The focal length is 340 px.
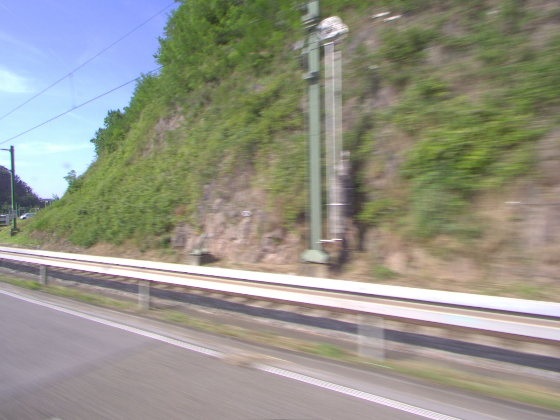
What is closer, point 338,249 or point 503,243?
point 503,243

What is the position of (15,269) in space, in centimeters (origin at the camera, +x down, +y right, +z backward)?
(187, -866, -1119)

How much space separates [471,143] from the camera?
8.42m

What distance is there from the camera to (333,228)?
9.89 meters

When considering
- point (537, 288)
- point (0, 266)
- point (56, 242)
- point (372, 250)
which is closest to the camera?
point (537, 288)

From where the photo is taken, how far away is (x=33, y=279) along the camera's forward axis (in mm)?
9431

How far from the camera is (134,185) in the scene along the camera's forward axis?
19.9 meters

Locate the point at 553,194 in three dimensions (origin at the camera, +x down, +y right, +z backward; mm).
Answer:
(-350, 6310, -7965)

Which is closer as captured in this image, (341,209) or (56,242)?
(341,209)

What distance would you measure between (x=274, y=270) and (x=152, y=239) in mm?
7467

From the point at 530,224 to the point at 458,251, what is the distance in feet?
5.36

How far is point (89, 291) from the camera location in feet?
25.7

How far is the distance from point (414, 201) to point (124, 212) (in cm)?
1460

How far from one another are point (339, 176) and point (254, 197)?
13.7 ft

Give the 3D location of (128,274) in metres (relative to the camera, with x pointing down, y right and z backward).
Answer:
(1.10, -2.69, -6.07)

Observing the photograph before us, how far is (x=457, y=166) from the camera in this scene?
28.3 feet

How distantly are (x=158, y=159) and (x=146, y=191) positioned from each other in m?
3.83

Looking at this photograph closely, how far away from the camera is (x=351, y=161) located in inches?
415

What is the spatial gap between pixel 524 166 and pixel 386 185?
3.23 metres

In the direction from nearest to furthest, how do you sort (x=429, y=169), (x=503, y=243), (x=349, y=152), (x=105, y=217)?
1. (x=503, y=243)
2. (x=429, y=169)
3. (x=349, y=152)
4. (x=105, y=217)

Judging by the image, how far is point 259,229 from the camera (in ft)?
40.0

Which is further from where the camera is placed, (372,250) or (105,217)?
(105,217)

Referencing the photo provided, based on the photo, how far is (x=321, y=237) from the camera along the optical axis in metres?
10.2
